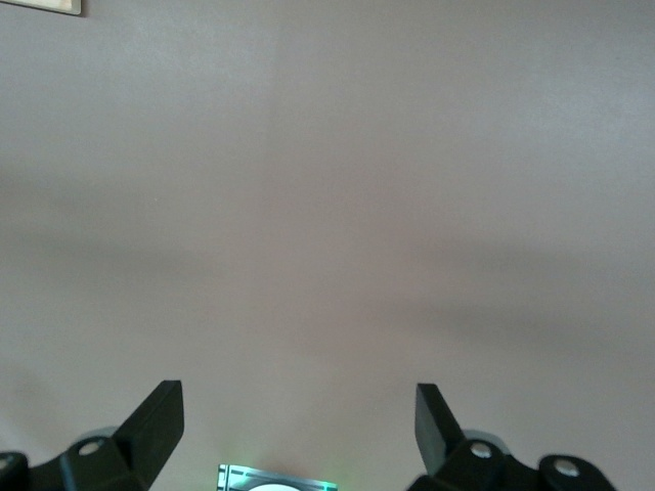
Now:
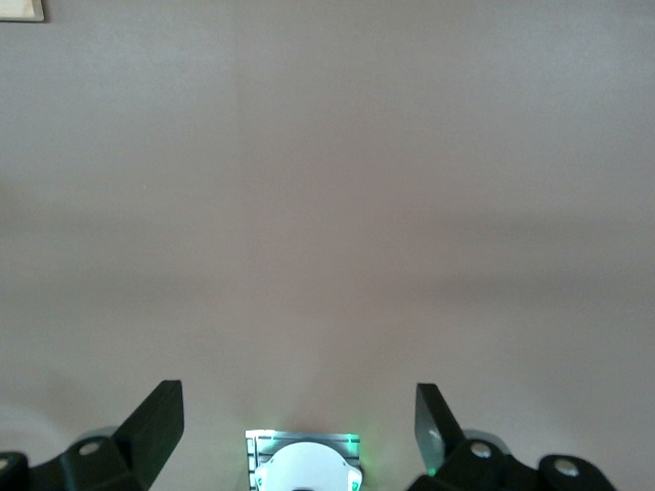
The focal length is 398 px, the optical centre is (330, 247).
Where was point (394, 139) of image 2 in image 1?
[423, 191]
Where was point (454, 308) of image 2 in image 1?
[456, 369]
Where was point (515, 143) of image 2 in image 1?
[545, 214]
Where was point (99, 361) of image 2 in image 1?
[76, 369]
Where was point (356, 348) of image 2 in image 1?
[348, 395]
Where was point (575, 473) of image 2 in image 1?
on the gripper
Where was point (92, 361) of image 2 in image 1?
[69, 368]
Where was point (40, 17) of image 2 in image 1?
[76, 11]
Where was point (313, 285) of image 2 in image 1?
[315, 325]
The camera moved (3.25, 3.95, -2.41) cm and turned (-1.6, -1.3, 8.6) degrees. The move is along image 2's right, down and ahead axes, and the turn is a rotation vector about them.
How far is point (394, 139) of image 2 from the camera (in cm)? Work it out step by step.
In image 1: (423, 191)
Lens distortion: small
Without the rotation = (423, 191) rotated by (1.6, 1.3, -8.6) degrees = (423, 165)
Disparity in x = 423 - 394 = 29 px
Pixels from centre = 423 - 330 = 93 px
Depth = (focal length * move right - pixels from centre * move ahead) / disparity = (398 * 3.25 - 93 * (-2.41)) / 29 = (1293.5 - (-224.13)) / 29 = 1517.63 / 29 = 52.3 cm
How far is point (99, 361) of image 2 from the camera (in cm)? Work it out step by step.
In image 1: (76, 369)
Lens distortion: small
Without the rotation = (76, 369) rotated by (1.6, 1.3, -8.6) degrees = (110, 390)
Disparity in y = 390 - 361 = 29 px
Pixels from centre = 390 - 247 = 143 px
Depth = (focal length * move down - pixels from centre * move ahead) / disparity = (398 * 3.95 - 143 * (-2.41)) / 29 = (1572.1 - (-344.63)) / 29 = 1916.73 / 29 = 66.1 cm
